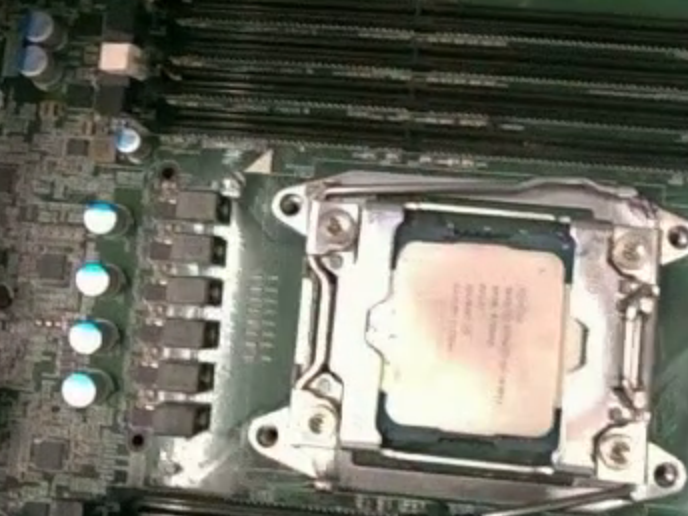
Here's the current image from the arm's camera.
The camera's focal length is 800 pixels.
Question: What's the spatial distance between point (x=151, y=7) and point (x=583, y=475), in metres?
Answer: 0.152m.

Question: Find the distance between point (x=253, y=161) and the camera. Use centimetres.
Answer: 20.2cm.

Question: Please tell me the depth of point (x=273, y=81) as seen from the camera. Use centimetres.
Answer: 20.1cm.

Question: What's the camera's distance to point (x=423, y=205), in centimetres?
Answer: 19.2cm.

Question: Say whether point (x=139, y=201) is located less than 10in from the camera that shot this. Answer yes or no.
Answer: Yes.

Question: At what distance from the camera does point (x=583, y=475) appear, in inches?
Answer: 7.1in.

